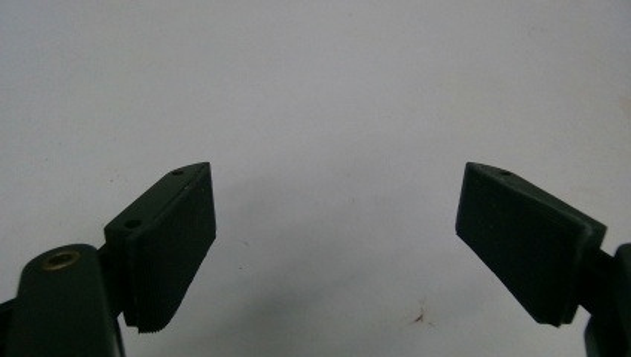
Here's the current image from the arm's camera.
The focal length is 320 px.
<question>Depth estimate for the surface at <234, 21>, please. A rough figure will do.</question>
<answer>about 8 inches</answer>
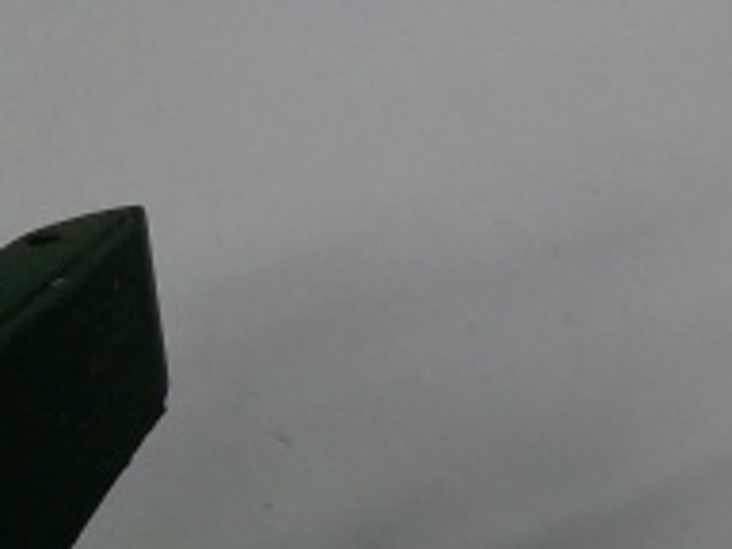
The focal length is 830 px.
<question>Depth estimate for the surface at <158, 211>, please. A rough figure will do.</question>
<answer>about 6 inches</answer>
